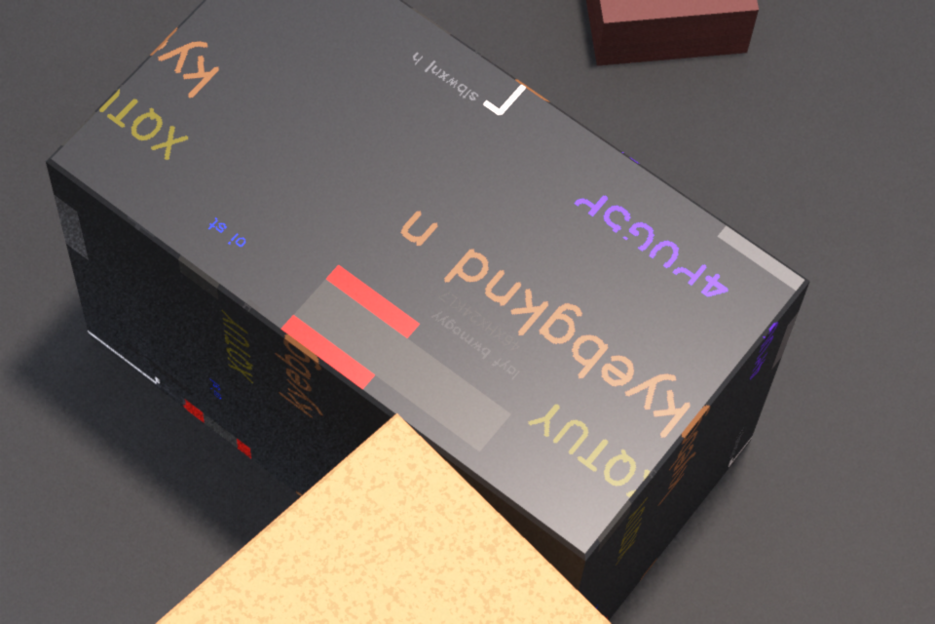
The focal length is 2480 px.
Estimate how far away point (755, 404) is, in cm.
49.9
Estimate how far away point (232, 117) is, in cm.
46.8
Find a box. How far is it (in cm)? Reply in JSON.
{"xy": [420, 275], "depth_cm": 45.5}
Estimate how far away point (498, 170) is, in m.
0.465
